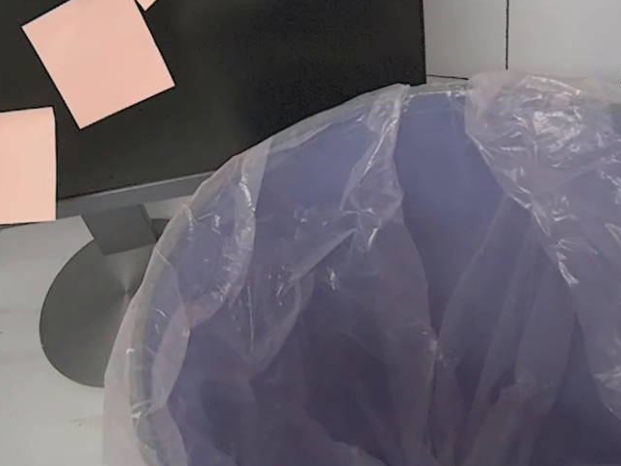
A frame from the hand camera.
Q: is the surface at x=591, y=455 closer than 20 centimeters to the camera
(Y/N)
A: N.
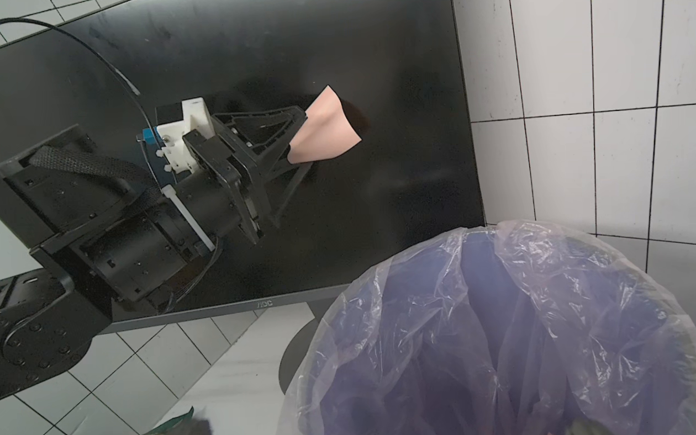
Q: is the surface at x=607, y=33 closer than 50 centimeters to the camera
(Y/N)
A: Y.
